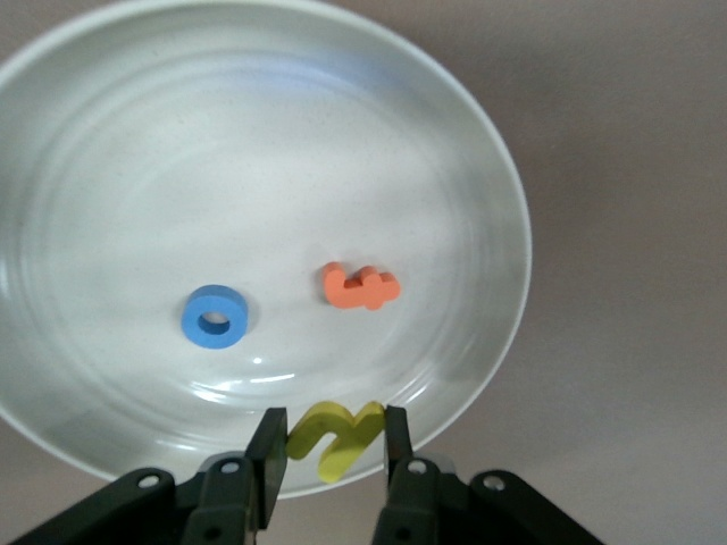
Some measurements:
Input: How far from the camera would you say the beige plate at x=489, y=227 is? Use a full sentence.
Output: The beige plate at x=489, y=227 sits 16.5 centimetres from the camera.
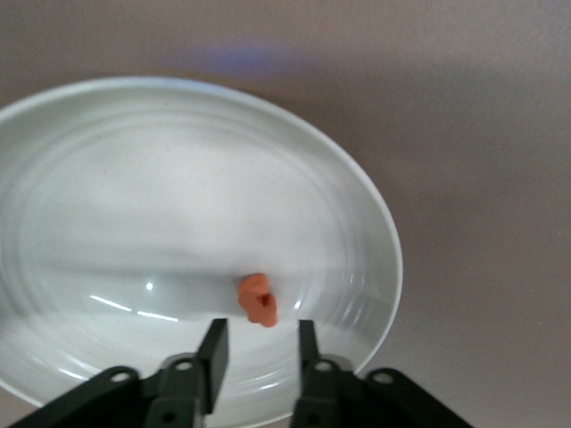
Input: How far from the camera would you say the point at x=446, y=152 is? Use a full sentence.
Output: The point at x=446, y=152 sits 15.2 centimetres from the camera.
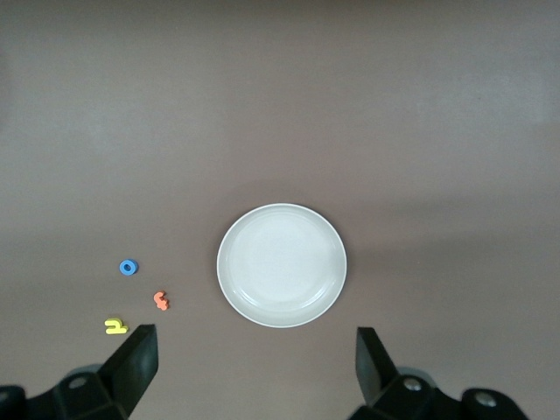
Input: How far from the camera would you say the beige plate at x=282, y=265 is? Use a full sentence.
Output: The beige plate at x=282, y=265 sits 53.8 centimetres from the camera.
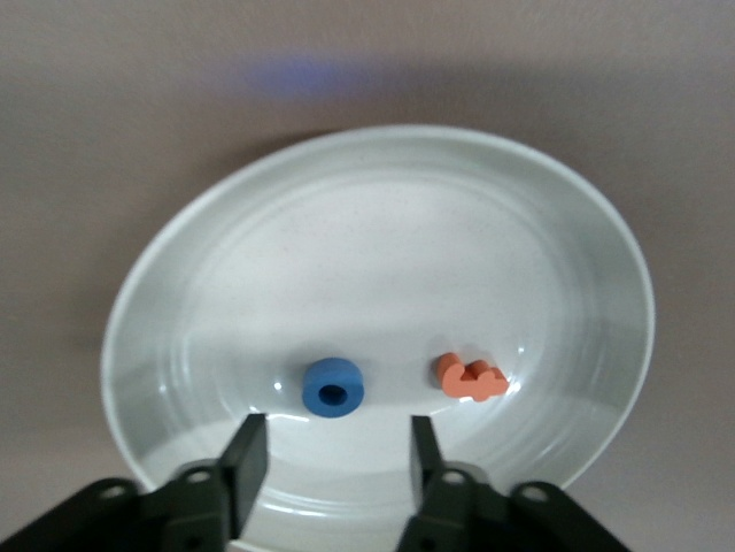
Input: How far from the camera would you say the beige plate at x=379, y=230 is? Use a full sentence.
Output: The beige plate at x=379, y=230 sits 15.6 centimetres from the camera.
